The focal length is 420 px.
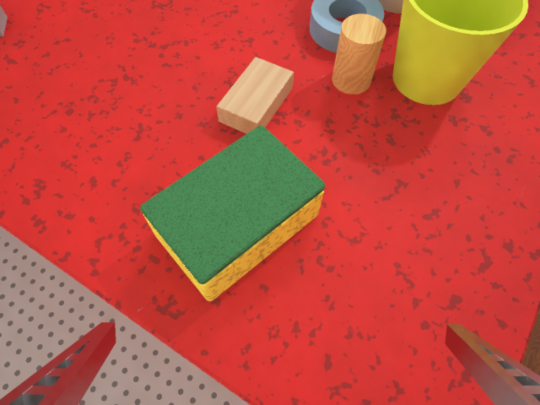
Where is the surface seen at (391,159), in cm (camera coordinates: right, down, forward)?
(8.8, -3.1, 30.2)

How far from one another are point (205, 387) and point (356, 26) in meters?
0.808

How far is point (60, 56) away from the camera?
35.0cm

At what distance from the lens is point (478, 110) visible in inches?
12.79

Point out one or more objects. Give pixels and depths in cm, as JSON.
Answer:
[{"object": "cylinder", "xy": [358, 53], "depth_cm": 29.7}, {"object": "sponge", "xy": [234, 210], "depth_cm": 23.6}, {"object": "block", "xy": [255, 96], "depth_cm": 30.6}, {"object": "cup", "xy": [448, 50], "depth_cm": 27.1}]

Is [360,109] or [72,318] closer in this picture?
[360,109]

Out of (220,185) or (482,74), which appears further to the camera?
(482,74)

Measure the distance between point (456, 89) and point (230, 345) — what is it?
24.3 centimetres

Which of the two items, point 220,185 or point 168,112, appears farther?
point 168,112

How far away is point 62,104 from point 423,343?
0.309 meters

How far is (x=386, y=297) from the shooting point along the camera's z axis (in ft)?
0.832

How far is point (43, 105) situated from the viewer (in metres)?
0.324

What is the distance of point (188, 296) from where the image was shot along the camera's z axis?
25.3 centimetres

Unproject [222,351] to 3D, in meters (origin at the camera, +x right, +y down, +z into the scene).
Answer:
(-0.027, 0.085, 0.238)

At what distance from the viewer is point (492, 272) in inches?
10.31

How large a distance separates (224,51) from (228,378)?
258 mm

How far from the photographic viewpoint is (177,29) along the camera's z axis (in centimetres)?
36.7

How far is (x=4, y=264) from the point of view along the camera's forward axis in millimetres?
1011
